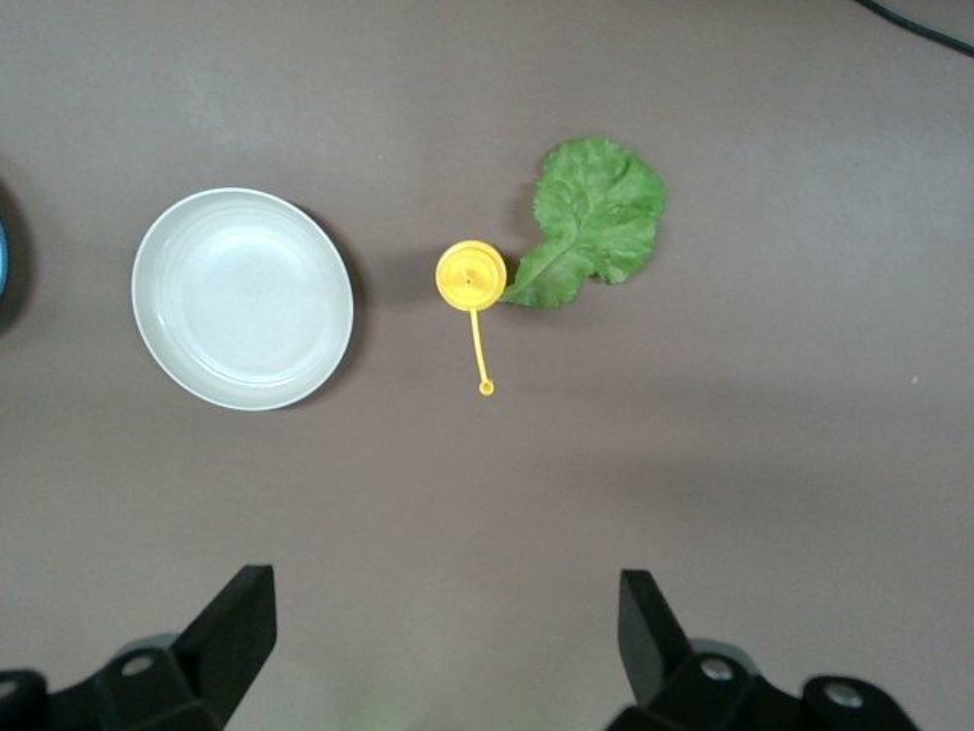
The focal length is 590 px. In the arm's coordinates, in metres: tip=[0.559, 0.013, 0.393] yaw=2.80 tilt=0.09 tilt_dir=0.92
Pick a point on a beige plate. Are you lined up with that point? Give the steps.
Beige plate: pixel (244, 297)
Where the gripper would land: (486, 348)
Offset right in the image ≈ -0.221 m
Offset up in the image ≈ 0.050 m
Image right, in the arm's axes = (cos(yaw), sin(yaw)) = (cos(2.80), sin(2.80)) = (-0.942, 0.335)
Image up, in the arm's axes = (-sin(yaw), cos(yaw)) = (-0.335, -0.942)
Move = offset right · image right + offset up · image up = -0.221 · (-0.942, 0.335) + 0.050 · (-0.335, -0.942) = (0.191, -0.121) m
Target = tip + move = (0.559, 0.013) + (0.191, -0.121) = (0.750, -0.108) m
Distance to move = √(0.191² + (-0.121)²) = 0.226 m
Lined up (within 0.02 m)? 0.226 ≥ 0.02, so no
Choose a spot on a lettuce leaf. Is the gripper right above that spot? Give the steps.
Lettuce leaf: pixel (594, 221)
Where the gripper would land: (486, 348)
Offset right in the image ≈ 0.096 m
Offset up in the image ≈ 0.114 m
Image right, in the arm's axes = (cos(yaw), sin(yaw)) = (cos(2.80), sin(2.80)) = (-0.942, 0.335)
Image up, in the arm's axes = (-sin(yaw), cos(yaw)) = (-0.335, -0.942)
Move = offset right · image right + offset up · image up = 0.096 · (-0.942, 0.335) + 0.114 · (-0.335, -0.942) = (-0.129, -0.075) m
Target = tip + move = (0.559, 0.013) + (-0.129, -0.075) = (0.430, -0.062) m
Distance to move = √((-0.129)² + (-0.075)²) = 0.149 m
Lined up (within 0.02 m)? 0.149 ≥ 0.02, so no
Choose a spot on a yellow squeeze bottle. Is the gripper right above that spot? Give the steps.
Yellow squeeze bottle: pixel (471, 276)
Where the gripper would land: (486, 348)
Offset right in the image ≈ -0.005 m
Offset up in the image ≈ 0.074 m
Image right, in the arm's axes = (cos(yaw), sin(yaw)) = (cos(2.80), sin(2.80)) = (-0.942, 0.335)
Image up, in the arm's axes = (-sin(yaw), cos(yaw)) = (-0.335, -0.942)
Move = offset right · image right + offset up · image up = -0.005 · (-0.942, 0.335) + 0.074 · (-0.335, -0.942) = (-0.020, -0.071) m
Target = tip + move = (0.559, 0.013) + (-0.020, -0.071) = (0.539, -0.058) m
Distance to move = √((-0.020)² + (-0.071)²) = 0.074 m
Lined up (within 0.02 m)? 0.074 ≥ 0.02, so no
